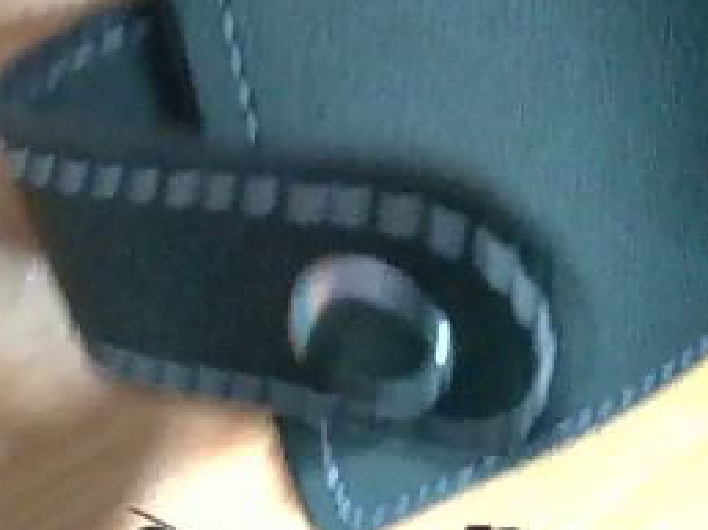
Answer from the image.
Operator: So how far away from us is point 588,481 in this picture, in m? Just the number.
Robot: 0.145
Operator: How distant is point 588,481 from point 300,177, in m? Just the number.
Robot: 0.100
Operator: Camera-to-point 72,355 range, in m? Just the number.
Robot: 0.092
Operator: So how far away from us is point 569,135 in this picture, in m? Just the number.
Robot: 0.096
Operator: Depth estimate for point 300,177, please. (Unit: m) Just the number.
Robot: 0.057
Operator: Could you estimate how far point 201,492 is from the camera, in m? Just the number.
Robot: 0.107
